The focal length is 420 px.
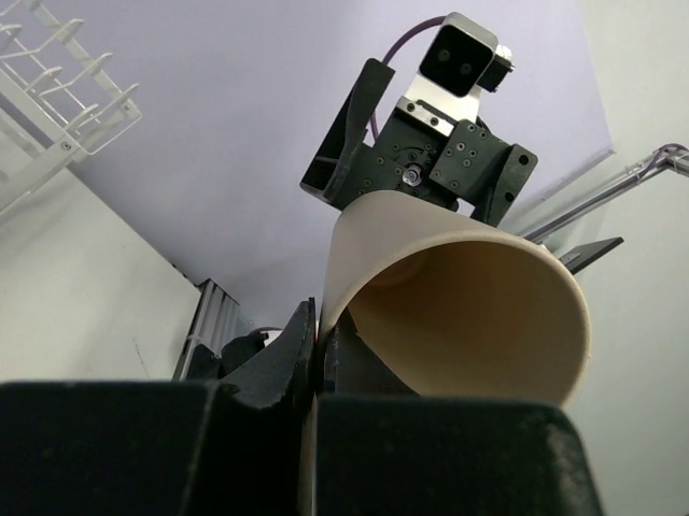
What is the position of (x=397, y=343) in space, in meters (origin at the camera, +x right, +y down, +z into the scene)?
(0.026, 0.039, 0.198)

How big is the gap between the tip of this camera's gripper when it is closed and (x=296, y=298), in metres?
0.809

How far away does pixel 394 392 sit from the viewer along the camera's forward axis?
2.95 inches

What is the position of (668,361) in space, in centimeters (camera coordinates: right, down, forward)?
(102.6, 31.9, 131.5)

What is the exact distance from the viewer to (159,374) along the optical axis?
2.074 ft

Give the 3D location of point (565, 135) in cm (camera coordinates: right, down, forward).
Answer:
(45.3, -25.4, 84.9)

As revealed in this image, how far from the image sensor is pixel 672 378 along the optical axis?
136.3 cm

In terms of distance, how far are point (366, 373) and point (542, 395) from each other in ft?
0.288

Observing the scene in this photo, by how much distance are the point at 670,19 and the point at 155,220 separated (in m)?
1.040

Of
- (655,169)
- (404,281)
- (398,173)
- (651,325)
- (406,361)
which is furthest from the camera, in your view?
(651,325)

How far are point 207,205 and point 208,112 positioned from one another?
0.175 m

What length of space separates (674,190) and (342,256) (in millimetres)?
1171

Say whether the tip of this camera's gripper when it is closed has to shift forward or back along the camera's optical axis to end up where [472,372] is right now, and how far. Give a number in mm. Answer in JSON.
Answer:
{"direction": "forward", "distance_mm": 21}

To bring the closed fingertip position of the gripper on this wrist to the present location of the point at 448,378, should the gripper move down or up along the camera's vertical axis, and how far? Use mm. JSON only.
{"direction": "down", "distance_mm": 31}

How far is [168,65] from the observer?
669 mm

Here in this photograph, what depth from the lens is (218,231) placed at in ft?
2.737

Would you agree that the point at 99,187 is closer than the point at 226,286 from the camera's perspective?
Yes

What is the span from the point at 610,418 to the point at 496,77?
155.2 cm

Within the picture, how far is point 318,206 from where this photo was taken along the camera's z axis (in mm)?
837

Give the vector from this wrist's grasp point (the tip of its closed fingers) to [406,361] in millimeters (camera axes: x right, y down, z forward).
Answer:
(34, 27, 38)

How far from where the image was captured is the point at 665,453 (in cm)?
159.2

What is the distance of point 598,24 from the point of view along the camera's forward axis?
0.763 meters

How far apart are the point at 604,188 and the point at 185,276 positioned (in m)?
0.874

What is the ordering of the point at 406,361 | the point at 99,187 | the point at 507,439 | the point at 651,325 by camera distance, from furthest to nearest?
the point at 651,325, the point at 99,187, the point at 406,361, the point at 507,439

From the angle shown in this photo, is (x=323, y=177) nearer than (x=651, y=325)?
Yes

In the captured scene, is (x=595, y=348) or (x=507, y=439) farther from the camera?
(x=595, y=348)

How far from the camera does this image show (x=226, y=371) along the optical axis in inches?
24.51
